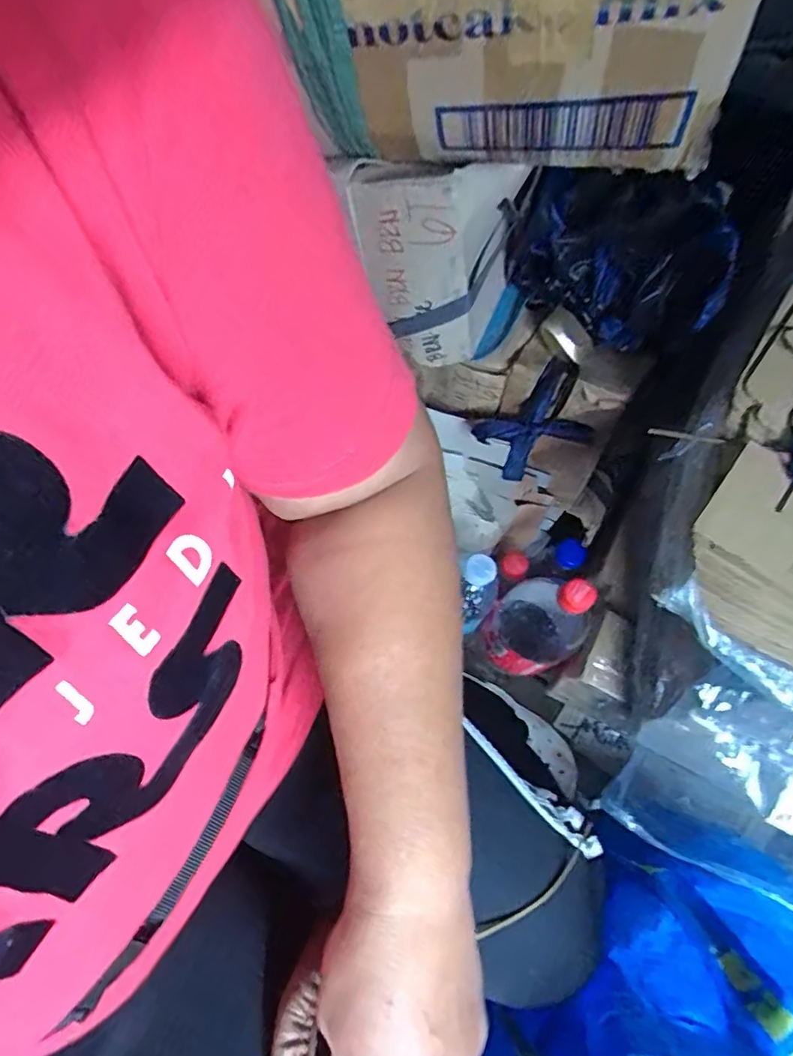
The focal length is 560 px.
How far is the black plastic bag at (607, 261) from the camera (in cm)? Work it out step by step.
Endpoints: (505, 261), (736, 261)
Physical size: about 19.1 cm
Apparent size = 736 - 505 = 231 px
Distance = focal length * physical size / apparent size = 560 * 19.1 / 231 = 46.3 cm
